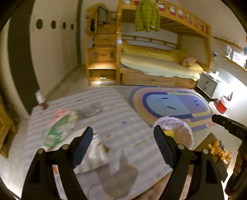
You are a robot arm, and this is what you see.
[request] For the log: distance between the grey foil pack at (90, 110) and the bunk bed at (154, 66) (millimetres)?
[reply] It comes to 1233 millimetres.
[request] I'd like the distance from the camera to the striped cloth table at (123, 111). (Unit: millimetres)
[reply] About 358 millimetres.
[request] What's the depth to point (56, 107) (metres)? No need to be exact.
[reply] It's 0.35 metres away.
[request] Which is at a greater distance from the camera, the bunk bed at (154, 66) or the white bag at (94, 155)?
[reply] The bunk bed.
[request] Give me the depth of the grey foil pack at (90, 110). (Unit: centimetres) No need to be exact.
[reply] Its depth is about 35 centimetres.
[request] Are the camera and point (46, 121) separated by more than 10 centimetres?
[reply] Yes
